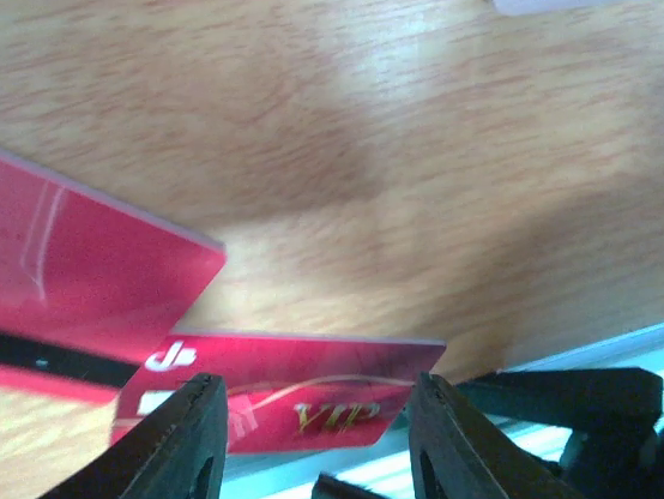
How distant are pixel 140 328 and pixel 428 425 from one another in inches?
2.42

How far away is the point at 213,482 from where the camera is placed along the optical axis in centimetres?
9.3

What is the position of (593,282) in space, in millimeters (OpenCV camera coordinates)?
(75, 9, 137)

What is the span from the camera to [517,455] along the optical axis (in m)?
0.064

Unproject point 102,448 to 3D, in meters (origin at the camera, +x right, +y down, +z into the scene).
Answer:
(-0.061, 0.053, 0.124)

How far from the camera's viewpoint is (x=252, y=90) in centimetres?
7.3

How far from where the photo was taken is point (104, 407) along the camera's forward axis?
4.45 inches

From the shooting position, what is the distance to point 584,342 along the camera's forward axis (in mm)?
161

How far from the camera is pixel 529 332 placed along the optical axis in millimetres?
146

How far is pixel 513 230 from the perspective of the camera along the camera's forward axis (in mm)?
113

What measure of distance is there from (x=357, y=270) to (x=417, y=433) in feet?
0.118

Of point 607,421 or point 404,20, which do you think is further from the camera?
point 607,421

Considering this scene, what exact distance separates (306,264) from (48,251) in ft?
0.161

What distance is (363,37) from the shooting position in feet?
0.237

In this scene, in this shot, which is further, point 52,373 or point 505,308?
point 505,308

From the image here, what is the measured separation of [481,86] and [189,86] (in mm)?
51

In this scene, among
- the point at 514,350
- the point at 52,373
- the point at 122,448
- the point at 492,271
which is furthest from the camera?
the point at 514,350

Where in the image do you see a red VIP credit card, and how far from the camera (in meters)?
(296, 402), 0.134 meters
